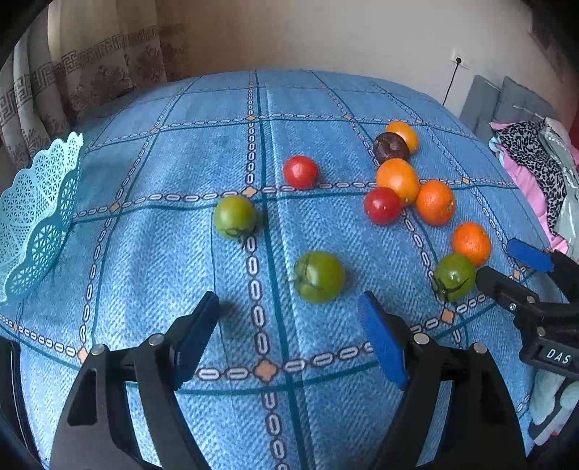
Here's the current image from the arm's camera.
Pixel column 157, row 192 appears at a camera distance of 6.5 in.
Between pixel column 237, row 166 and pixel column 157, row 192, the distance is 2.9 in.
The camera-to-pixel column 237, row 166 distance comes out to 7.5 in.
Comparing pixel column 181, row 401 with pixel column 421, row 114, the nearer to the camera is pixel column 181, row 401.
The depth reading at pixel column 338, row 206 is 6.7 in.
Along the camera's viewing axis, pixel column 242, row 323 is 4.6 in out.
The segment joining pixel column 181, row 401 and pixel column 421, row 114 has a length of 18.3 in.
